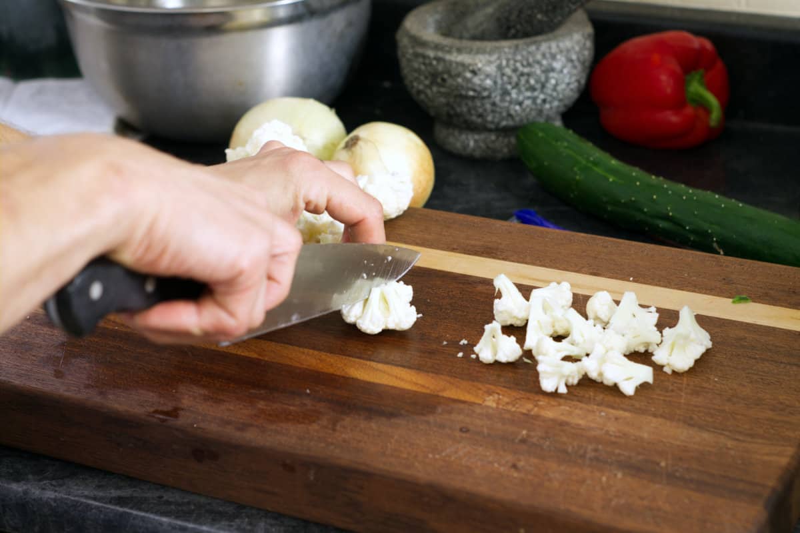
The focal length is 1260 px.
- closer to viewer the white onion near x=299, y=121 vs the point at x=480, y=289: The point at x=480, y=289
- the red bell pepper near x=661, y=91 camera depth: 1043 millimeters
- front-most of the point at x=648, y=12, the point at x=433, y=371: The point at x=433, y=371
